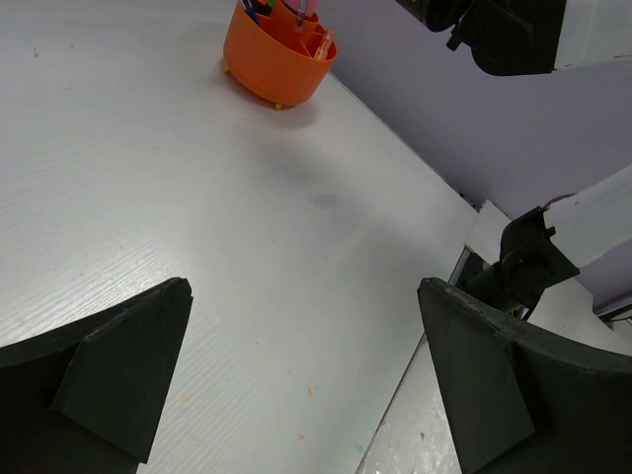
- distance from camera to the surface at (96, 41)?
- The distance between the lens and the surface at (96, 41) is 17.9in.
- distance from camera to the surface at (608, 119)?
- The distance between the lens and the surface at (608, 119) is 23.4in.
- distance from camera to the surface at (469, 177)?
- The distance between the lens and the surface at (469, 177) is 29.2in.
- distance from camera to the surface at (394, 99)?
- The distance between the lens and the surface at (394, 99) is 29.3in.
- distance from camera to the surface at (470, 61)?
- The distance between the lens and the surface at (470, 61) is 25.7in.
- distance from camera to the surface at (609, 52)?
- The distance between the lens and the surface at (609, 52) is 11.8in.
